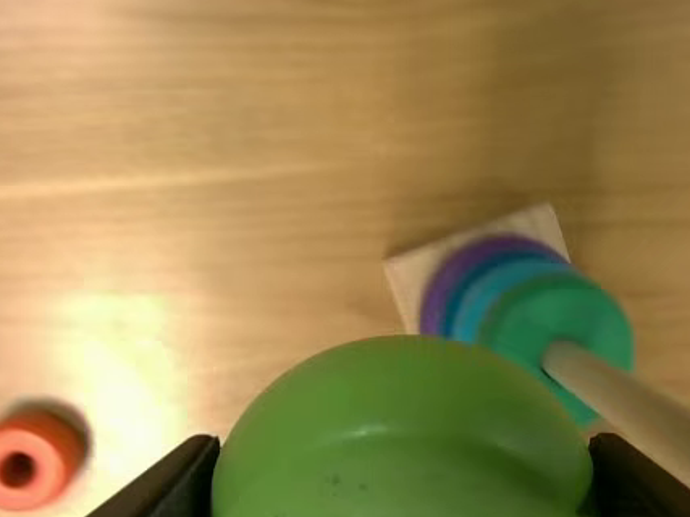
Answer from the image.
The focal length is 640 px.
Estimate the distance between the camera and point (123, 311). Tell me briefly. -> Roughly 300 millimeters.
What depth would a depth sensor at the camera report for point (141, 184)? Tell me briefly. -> Roughly 294 millimeters from the viewpoint.
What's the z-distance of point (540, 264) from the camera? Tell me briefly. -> Somewhere near 236 millimeters.
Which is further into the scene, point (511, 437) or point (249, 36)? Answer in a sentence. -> That's point (249, 36).
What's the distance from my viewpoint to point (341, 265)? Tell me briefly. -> Looks like 304 millimeters.
